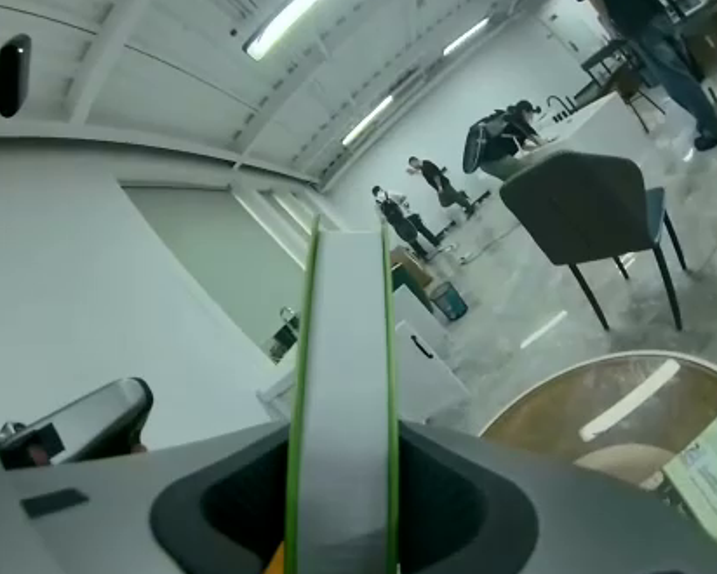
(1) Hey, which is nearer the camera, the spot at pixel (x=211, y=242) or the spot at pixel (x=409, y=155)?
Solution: the spot at pixel (x=211, y=242)
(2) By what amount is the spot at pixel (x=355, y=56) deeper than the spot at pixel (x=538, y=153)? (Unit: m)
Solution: 0.83 m
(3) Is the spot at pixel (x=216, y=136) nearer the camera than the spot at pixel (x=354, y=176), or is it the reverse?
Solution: the spot at pixel (x=216, y=136)
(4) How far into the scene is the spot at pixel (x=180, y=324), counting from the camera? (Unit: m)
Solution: 1.06 m
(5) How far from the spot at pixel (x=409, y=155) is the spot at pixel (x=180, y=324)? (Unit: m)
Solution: 4.72 m
